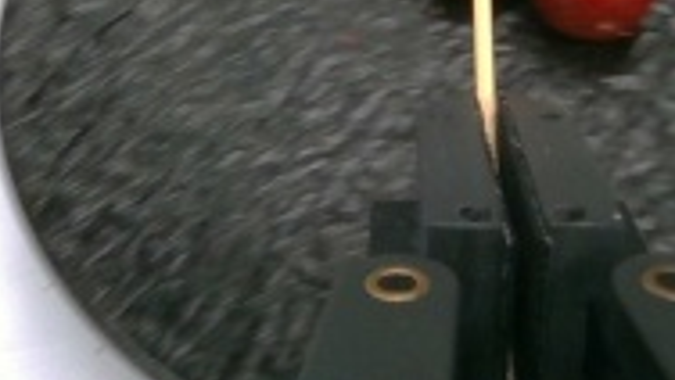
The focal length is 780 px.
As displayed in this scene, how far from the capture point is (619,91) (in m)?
0.173

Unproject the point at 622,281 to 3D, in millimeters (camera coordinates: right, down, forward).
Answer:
(26, 8, 70)

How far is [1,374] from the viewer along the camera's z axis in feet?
0.527

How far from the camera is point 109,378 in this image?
159 mm

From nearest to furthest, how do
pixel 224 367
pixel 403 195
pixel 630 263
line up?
pixel 630 263
pixel 224 367
pixel 403 195

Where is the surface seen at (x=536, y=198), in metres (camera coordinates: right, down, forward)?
(0.021, 0.001, 0.080)

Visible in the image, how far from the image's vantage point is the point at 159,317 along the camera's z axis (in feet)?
0.467

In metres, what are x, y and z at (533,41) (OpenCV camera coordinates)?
(0.047, -0.036, 0.180)

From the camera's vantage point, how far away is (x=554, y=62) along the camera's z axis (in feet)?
0.582

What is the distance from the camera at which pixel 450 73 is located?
177mm

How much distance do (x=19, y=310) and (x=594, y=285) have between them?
5.04 inches

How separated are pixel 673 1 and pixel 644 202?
0.057 m

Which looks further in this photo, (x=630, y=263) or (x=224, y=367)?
(x=224, y=367)

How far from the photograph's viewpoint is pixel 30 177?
0.153 meters

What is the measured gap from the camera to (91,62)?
17.0 centimetres

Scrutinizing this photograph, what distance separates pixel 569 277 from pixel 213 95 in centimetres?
11.2

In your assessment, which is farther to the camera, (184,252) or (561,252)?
(184,252)

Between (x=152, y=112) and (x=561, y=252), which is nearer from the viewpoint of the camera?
(x=561, y=252)

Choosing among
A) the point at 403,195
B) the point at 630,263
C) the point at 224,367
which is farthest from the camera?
the point at 403,195

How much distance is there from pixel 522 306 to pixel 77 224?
95 mm

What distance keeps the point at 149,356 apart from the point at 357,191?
5.1 cm

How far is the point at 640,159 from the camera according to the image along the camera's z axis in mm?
164
